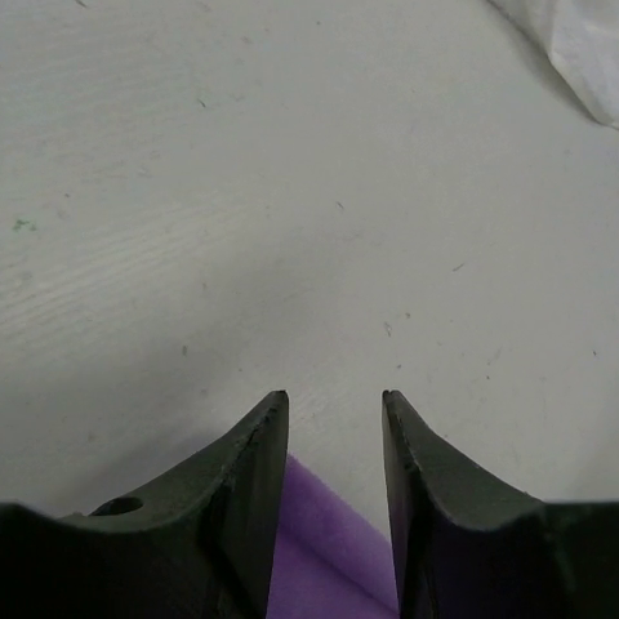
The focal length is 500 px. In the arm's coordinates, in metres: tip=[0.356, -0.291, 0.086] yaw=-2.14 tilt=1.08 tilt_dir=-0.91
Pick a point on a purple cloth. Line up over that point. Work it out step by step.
Purple cloth: pixel (334, 560)
Where the gripper would land: (247, 392)
Gap right in the picture ≈ 0.033 m
Gap up in the picture ≈ -0.069 m
Picture right, in the arm's axes = (cos(yaw), sin(yaw)) = (cos(-2.14), sin(-2.14)) = (-0.539, -0.842)
Picture up, in the arm's axes = (-sin(yaw), cos(yaw)) = (0.842, -0.539)
Move = gap right * picture right + gap up * picture up = 0.033 * (-0.539, -0.842) + (-0.069) * (0.842, -0.539) = (-0.076, 0.009) m
Target = tip + move = (0.356, -0.291) + (-0.076, 0.009) = (0.280, -0.282) m
Distance to move = sqrt((-0.076)^2 + 0.009^2) = 0.077 m
Already lined up (within 0.02 m)? 0.077 >= 0.02, so no
